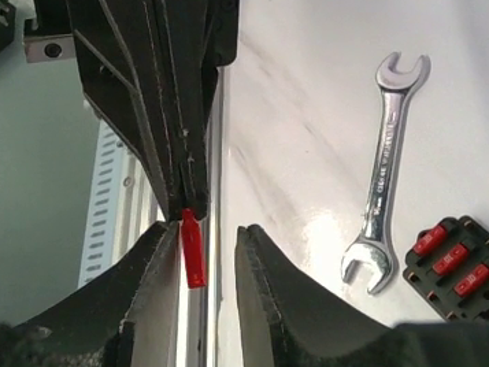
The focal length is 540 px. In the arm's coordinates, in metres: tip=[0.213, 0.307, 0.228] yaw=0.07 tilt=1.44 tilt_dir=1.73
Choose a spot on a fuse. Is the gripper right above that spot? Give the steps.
Fuse: at (193, 249)
Where the gripper would land: (195, 234)
Error right in the image ≈ -0.003 m
Error up in the image ≈ -0.003 m
Image right, in the arm's axes = (cos(yaw), sin(yaw)) = (cos(0.07), sin(0.07)) = (0.998, 0.070)
Image up, in the arm's axes = (-sin(yaw), cos(yaw)) = (-0.070, 0.998)
Move = error right × image right + error up × image up = -0.003 × (0.998, 0.070) + (-0.003) × (-0.070, 0.998) = (-0.003, -0.003) m
Target = tip + move = (0.213, 0.307) + (-0.003, -0.003) = (0.210, 0.304) m
Length of the move = √((-0.003)² + (-0.003)²) = 0.004 m
Lined up (within 0.02 m)? 0.004 < 0.02, so yes
